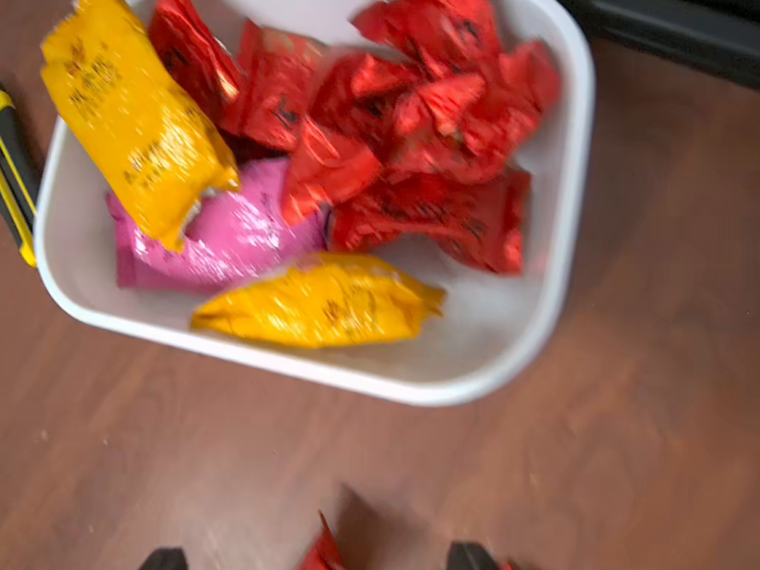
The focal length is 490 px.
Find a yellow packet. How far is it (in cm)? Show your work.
Pixel: (155, 147)
Endpoints: (65, 19), (196, 206)
Apparent size = sqrt((196 - 65)^2 + (206 - 19)^2) = 228 px
Real size ≈ 10.2 cm
Distance from the camera = focal length * real size / apparent size = 490 * 10.2 / 228 = 21.9 cm
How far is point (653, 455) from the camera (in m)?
0.211
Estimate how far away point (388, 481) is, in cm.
24.2
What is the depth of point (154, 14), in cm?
22.8
